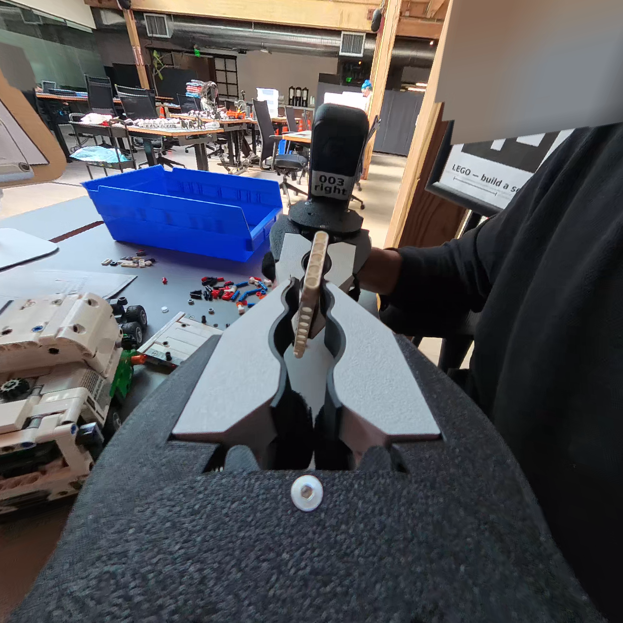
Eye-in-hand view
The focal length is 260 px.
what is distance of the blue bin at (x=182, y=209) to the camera 16.9 in.
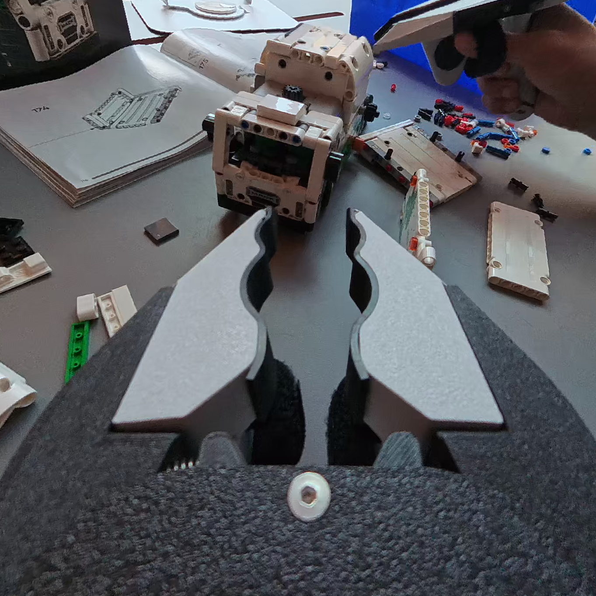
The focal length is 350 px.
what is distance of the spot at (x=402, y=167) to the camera 11.2 in.
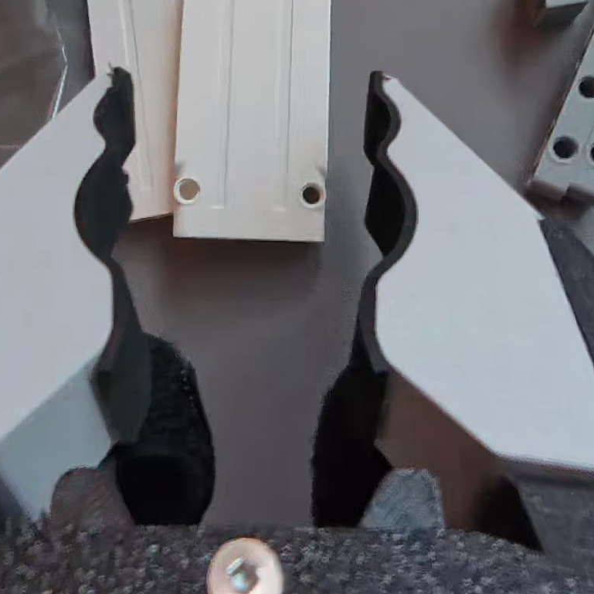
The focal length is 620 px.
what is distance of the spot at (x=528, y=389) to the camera 3.0 in.
